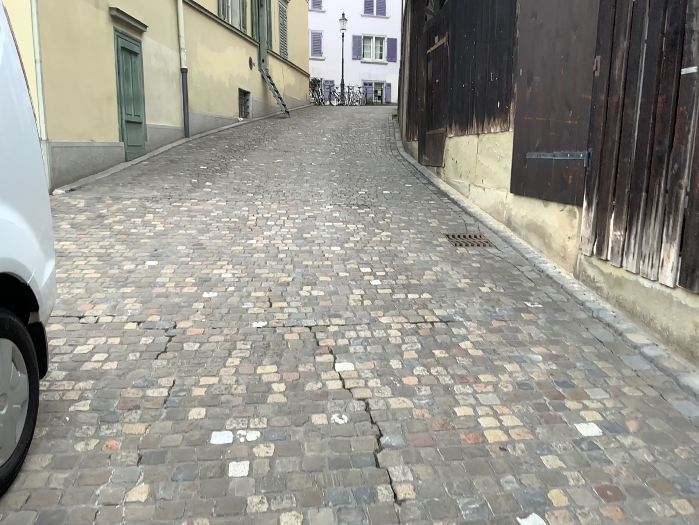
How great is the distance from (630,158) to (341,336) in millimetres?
2096

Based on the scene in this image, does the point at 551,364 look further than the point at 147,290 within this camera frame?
No

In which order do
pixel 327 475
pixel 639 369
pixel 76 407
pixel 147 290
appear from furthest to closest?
pixel 147 290
pixel 639 369
pixel 76 407
pixel 327 475

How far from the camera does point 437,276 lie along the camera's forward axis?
450cm

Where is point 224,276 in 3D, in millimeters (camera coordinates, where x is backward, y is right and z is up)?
(-4387, -906, -101)

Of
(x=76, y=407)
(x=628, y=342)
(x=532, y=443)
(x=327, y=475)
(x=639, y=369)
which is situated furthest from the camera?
(x=628, y=342)

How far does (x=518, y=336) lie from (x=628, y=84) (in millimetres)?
1724

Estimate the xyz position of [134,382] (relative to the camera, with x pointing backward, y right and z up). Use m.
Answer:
(-2.79, -1.01, -0.58)

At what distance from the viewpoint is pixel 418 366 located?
3.05 m

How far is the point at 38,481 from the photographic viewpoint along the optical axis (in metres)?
2.12

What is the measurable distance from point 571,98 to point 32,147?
368cm

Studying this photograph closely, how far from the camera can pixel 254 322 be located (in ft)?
11.7

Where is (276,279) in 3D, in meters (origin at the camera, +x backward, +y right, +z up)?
(-4.36, -0.51, -0.12)

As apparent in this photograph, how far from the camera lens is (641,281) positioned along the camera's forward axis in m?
3.49

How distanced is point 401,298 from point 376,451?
1798 mm

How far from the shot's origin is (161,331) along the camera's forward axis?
11.1ft

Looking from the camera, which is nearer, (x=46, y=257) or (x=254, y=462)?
(x=254, y=462)

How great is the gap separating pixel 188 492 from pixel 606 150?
3.33m

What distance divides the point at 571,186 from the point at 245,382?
294cm

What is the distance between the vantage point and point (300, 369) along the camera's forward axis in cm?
300

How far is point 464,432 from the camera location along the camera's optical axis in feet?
8.13

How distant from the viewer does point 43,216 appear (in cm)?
248

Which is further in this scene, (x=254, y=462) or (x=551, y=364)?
(x=551, y=364)
